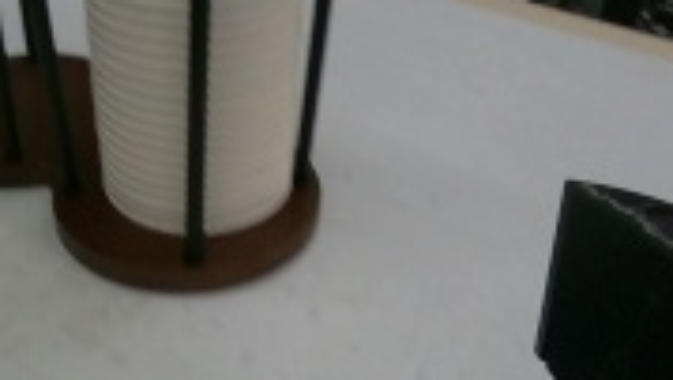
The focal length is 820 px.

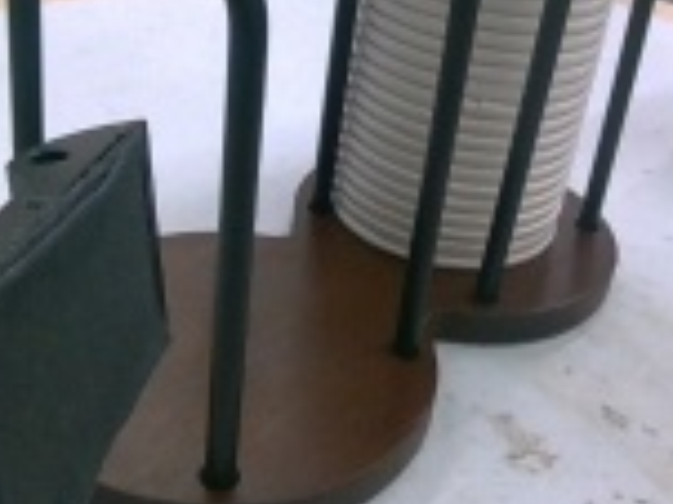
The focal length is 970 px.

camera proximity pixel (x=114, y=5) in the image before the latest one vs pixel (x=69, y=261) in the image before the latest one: pixel (x=114, y=5) in the image before the latest one
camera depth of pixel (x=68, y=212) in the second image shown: 8.1 centimetres
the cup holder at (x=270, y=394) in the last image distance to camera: 23.4 centimetres
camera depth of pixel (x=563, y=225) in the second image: 32.0 centimetres
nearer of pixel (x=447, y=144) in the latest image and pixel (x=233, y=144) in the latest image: pixel (x=233, y=144) in the latest image
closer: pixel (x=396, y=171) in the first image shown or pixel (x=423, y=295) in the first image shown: pixel (x=423, y=295) in the first image shown
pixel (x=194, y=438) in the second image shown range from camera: 21.9 centimetres
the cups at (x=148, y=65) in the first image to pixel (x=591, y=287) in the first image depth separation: 14.8 centimetres
